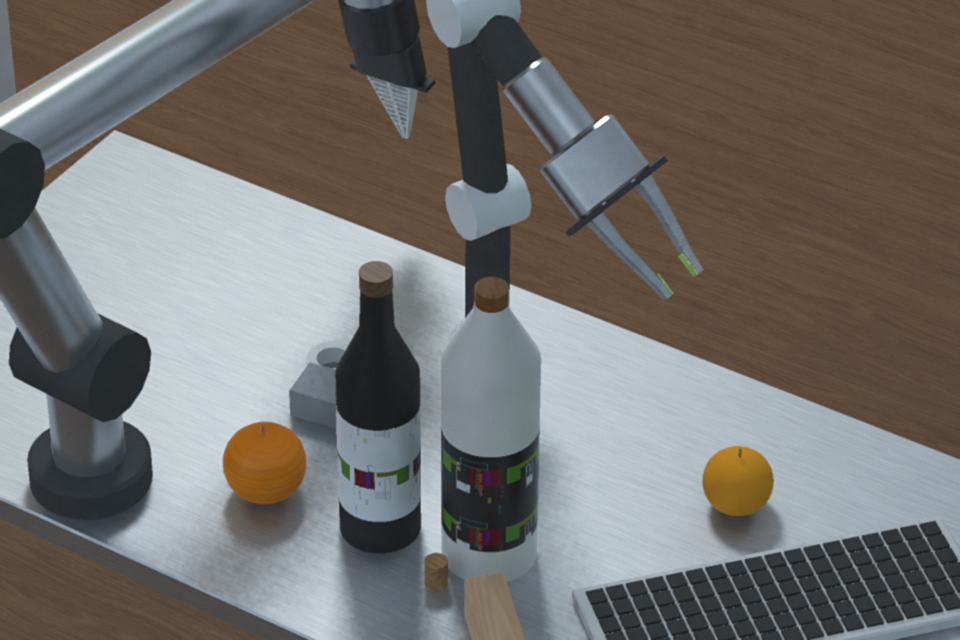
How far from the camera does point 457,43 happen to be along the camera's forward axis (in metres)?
2.830

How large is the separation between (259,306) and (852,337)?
1.337m

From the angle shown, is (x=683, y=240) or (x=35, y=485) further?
(x=35, y=485)

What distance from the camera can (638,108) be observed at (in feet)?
15.921

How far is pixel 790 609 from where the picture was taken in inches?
117.10

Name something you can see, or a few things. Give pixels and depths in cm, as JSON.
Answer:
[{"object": "keyboard", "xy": [793, 592], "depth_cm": 298.7}]

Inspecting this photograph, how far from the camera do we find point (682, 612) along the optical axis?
2970 millimetres

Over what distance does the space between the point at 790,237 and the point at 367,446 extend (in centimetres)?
175.1

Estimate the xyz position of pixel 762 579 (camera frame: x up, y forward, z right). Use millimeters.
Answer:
(-235, 3000, 255)

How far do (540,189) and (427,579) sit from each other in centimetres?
175.2

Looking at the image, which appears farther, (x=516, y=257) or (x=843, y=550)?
(x=516, y=257)

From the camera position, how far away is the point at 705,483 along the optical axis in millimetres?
3071

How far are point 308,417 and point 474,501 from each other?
289mm

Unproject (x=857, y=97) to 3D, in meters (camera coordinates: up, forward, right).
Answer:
(0.327, 4.877, 0.555)

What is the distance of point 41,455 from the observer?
10.161 feet

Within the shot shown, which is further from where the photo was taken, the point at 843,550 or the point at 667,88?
the point at 667,88

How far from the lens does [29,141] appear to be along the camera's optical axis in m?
2.787

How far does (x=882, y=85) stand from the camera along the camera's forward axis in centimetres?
490.1
